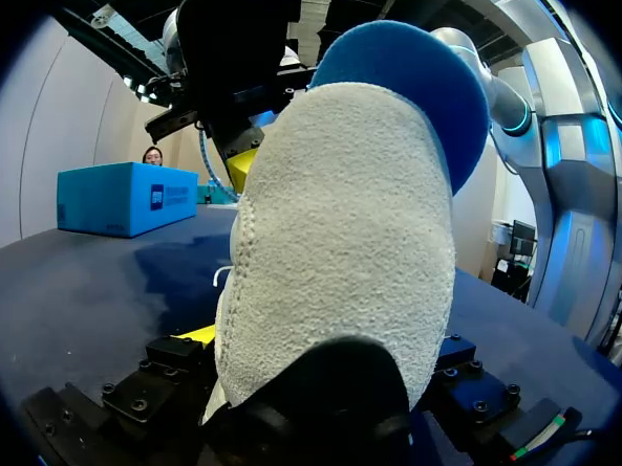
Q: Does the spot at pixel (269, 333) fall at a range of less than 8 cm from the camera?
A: Yes
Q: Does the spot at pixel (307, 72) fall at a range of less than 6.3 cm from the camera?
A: No
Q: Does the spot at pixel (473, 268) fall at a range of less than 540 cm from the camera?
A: Yes
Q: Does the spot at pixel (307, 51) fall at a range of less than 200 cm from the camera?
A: No
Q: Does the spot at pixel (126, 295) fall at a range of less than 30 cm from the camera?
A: Yes
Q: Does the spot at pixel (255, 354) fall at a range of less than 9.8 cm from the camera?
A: Yes
